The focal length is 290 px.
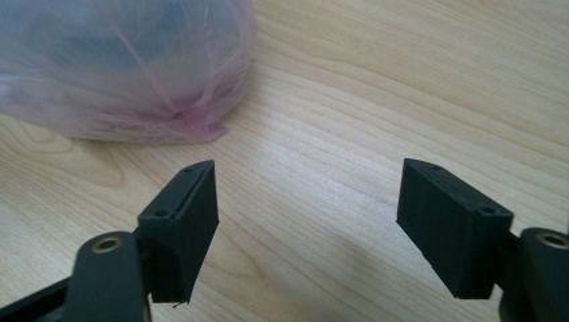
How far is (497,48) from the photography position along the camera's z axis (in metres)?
0.182

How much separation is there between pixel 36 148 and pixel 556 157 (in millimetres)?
260

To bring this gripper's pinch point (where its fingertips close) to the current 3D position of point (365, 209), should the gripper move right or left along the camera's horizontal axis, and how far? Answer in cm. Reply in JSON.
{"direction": "right", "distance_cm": 2.8}

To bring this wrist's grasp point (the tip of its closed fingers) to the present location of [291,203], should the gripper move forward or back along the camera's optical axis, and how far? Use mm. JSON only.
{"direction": "forward", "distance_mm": 20}

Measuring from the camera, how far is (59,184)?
0.136m

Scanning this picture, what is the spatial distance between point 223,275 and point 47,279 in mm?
70

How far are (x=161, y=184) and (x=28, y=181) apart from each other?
0.063m

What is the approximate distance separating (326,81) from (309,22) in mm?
54

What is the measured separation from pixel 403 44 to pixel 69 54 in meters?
0.176

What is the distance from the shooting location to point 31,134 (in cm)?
14.9

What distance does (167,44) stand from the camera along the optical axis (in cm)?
11.0

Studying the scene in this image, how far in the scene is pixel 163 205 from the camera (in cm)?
7.0

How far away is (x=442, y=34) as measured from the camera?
0.188 metres

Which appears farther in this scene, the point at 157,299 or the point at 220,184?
the point at 220,184

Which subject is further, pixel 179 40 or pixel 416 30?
pixel 416 30

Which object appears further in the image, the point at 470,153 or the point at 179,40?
the point at 470,153

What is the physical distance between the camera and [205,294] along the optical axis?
114mm

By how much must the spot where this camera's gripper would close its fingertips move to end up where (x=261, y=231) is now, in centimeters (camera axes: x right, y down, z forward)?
(-1.9, 2.2, 1.4)

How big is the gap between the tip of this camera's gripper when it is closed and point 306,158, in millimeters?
32

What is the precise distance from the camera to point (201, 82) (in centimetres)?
13.0

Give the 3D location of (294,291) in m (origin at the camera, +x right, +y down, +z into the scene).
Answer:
(0.004, 0.051, 0.114)

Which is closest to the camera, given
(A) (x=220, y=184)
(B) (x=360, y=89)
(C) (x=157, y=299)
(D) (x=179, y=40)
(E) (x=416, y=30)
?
(C) (x=157, y=299)

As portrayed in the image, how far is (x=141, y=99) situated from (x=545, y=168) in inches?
7.49

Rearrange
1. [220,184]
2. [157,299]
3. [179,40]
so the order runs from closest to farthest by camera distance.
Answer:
[157,299], [179,40], [220,184]

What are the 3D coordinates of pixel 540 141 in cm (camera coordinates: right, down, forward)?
(13.2, -1.1, 14.9)

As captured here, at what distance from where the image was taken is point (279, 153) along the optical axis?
0.145m

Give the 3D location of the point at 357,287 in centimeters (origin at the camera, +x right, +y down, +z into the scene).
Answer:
(3.0, 5.0, 11.5)
